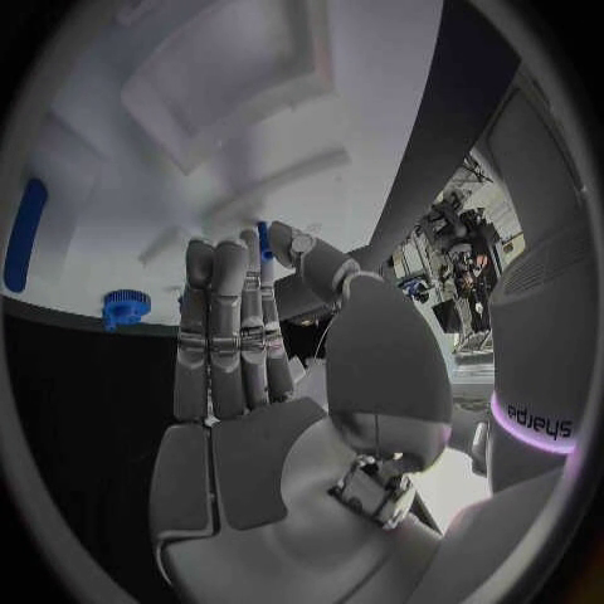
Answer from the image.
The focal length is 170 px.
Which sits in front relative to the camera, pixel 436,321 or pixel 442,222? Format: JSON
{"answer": "pixel 442,222"}
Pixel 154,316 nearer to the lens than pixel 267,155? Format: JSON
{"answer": false}
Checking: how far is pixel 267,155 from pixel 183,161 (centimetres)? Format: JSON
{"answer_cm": 4.7}
